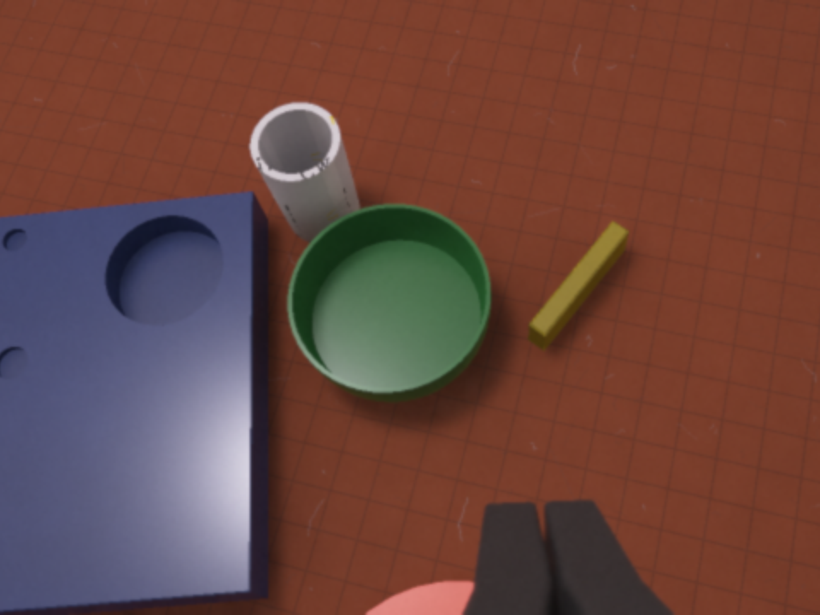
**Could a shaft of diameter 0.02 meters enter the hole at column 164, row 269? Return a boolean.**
true

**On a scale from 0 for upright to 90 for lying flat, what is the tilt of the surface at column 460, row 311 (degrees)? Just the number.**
90

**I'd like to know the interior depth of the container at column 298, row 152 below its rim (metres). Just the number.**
0.05

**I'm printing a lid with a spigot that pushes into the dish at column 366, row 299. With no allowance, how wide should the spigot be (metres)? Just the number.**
0.07

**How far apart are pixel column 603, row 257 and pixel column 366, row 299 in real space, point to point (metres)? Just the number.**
0.09

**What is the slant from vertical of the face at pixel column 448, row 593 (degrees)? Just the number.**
90

